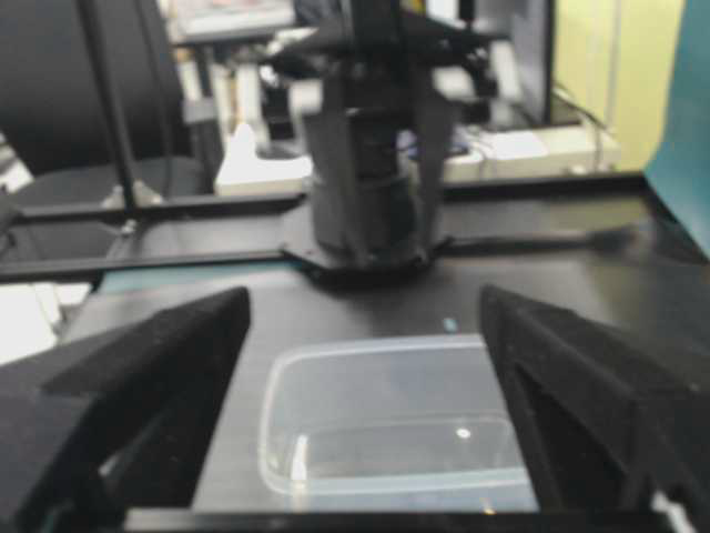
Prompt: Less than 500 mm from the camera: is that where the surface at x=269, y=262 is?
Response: nope

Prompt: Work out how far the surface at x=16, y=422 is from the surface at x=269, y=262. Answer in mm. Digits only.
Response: 627

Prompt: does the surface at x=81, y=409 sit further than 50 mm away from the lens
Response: yep

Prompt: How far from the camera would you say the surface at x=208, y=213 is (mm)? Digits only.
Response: 808

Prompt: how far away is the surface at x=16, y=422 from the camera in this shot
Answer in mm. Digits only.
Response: 83

